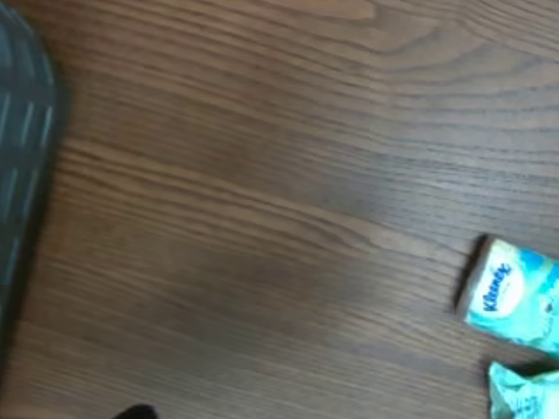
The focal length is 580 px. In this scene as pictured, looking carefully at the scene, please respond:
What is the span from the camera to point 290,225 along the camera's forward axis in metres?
0.344

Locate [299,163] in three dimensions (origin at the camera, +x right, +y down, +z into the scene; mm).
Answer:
(13, -27, 342)

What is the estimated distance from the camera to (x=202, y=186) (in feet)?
1.145

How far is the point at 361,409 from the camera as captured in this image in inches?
13.58

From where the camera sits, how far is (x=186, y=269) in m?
0.352

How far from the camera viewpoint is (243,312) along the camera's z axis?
1.148 feet

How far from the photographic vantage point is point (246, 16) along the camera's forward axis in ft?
1.122

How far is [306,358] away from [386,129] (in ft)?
0.476

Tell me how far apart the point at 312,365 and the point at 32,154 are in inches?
7.42

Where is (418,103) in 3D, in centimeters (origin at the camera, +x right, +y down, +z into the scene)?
(8.2, -6.2, 33.3)

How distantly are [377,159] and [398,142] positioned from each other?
1.6cm

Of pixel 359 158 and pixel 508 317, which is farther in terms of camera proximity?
pixel 359 158

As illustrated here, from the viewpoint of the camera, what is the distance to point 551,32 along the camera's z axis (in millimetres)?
323

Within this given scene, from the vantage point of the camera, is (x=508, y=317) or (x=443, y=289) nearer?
(x=508, y=317)

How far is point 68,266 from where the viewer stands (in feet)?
1.180

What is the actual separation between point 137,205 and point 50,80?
0.083m

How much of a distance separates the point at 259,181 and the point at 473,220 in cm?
12.9

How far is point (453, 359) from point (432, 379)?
0.018 metres

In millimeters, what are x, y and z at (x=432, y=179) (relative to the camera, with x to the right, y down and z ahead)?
(91, -18, 334)

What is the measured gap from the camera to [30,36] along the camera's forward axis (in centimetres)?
29.6

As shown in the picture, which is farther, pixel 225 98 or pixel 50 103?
pixel 225 98
